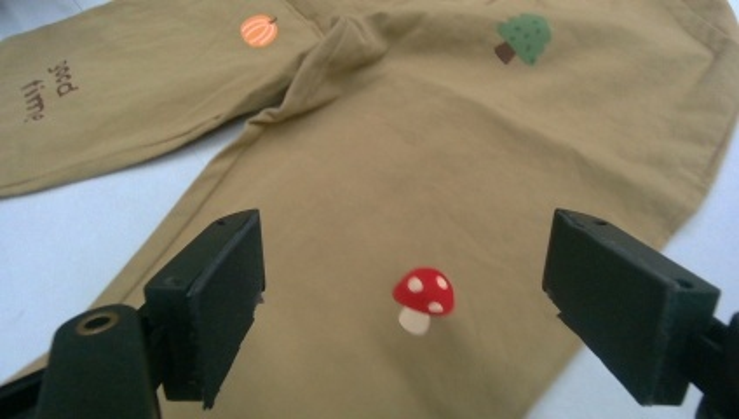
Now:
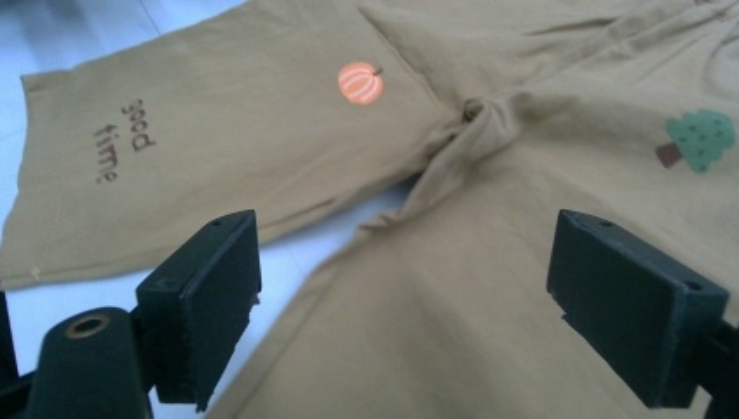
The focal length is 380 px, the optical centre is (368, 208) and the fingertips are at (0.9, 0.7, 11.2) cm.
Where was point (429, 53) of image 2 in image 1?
[315, 1]
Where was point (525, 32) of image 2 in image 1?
out of view
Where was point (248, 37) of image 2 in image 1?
[162, 6]
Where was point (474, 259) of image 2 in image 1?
[350, 143]
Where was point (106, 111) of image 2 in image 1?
[34, 71]
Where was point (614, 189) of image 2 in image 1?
[465, 84]
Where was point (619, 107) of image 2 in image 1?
[458, 17]
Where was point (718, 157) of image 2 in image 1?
[542, 50]
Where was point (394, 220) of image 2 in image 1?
[276, 114]
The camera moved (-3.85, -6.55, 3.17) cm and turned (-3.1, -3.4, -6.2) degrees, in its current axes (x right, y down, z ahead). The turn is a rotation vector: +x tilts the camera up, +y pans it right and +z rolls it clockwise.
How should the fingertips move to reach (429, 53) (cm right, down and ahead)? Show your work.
Match in image 1: (315, 1)
Lens distortion: small
With the camera's turn undone = (315, 1) rotated by (3.1, 3.4, 6.2) degrees = (361, -29)
Shift in y = -29 - 53 = -82 px
Pixels from centre = -29 - 208 = -237 px
Depth = (focal length * move down - pixels from centre * move ahead) / shift = (380 * (-6.55) - (-237) * 3.17) / (-82) = (-2489 - (-751.29)) / (-82) = -1737.71 / (-82) = 21.2 cm
Right of the camera = (x - centre x) * depth / focal length = (429 - 368) * 21.2 / 380 = 3.4 cm
Down from the camera = (y - centre y) * depth / focal length = (53 - 208) * 21.2 / 380 = -8.6 cm
From the fingertips = (right, down, depth) - fingertips = (3.4, -8.6, 21.2) - (0.9, 0.7, 11.2) = (2.5, -9.3, 10.0) cm
If I closed now, would that point be between the fingertips? no
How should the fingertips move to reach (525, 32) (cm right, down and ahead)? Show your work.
Match in image 1: out of view, so can't triangulate
Estimated depth: about 23.8 cm
Right of the camera = (x - centre x) * depth / focal length = (525 - 368) * 23.8 / 380 = 9.8 cm
Down from the camera = (y - centre y) * depth / focal length = (32 - 208) * 23.8 / 380 = -11.0 cm
From the fingertips = (right, down, depth) - fingertips = (9.8, -11.0, 23.8) - (0.9, 0.7, 11.2) = (8.9, -11.7, 12.6) cm
If I closed now, would that point be between the fingertips? no
